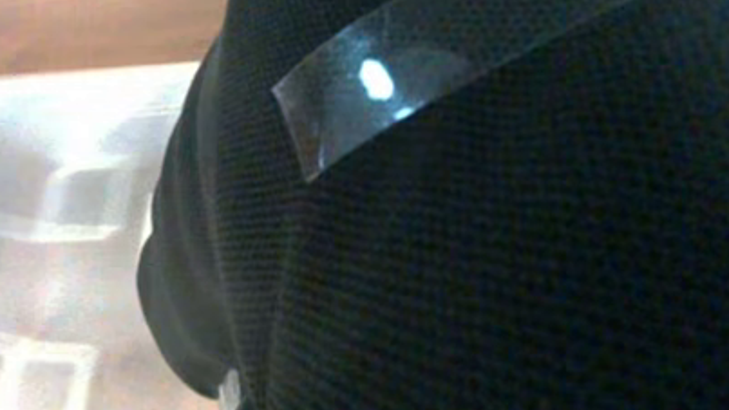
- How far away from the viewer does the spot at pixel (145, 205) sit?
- 507 millimetres
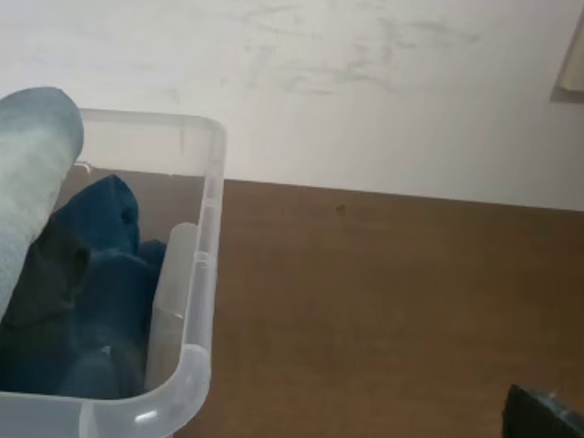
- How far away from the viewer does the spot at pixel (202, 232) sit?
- 226 millimetres
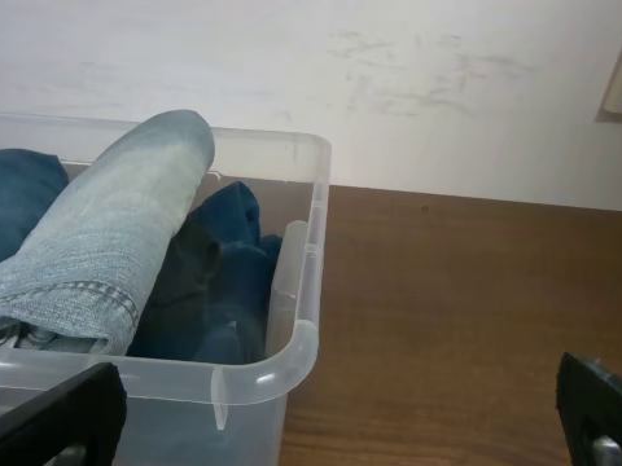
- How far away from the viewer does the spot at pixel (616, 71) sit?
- 519 millimetres
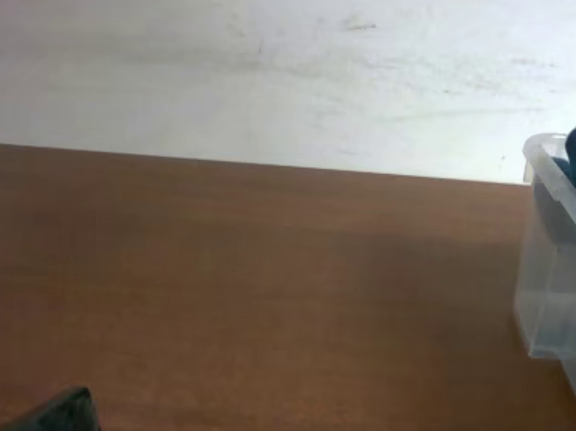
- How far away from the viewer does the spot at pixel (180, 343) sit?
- 362 millimetres
